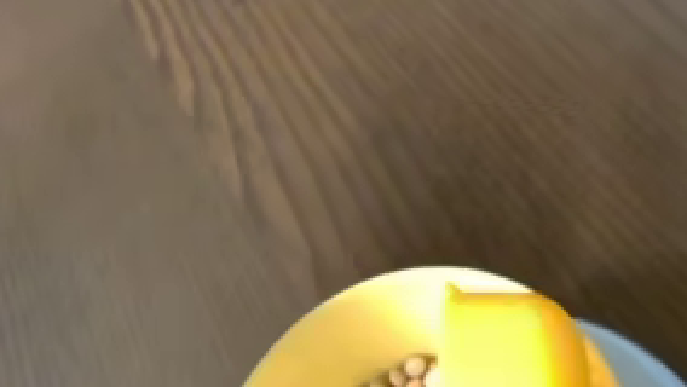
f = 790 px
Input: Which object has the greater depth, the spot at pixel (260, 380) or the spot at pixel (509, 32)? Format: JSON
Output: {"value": "spot at pixel (509, 32)"}
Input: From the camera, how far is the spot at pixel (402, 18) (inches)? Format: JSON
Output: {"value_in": 16.1}
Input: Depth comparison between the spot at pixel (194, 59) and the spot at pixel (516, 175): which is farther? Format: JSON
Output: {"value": "spot at pixel (194, 59)"}
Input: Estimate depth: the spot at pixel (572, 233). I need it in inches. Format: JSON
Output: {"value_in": 12.0}
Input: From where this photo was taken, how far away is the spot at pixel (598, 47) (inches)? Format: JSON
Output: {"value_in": 13.6}
